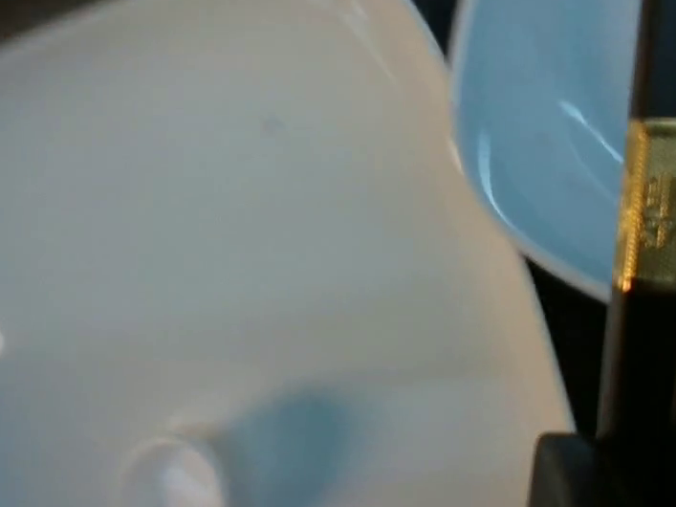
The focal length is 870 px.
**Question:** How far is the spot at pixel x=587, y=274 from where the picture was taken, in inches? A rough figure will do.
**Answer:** 9 in

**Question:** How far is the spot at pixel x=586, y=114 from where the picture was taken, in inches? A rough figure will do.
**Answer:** 9 in

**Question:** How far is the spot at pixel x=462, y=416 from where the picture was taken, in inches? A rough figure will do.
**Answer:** 11 in

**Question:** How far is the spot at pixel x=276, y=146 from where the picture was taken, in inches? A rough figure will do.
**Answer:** 10 in

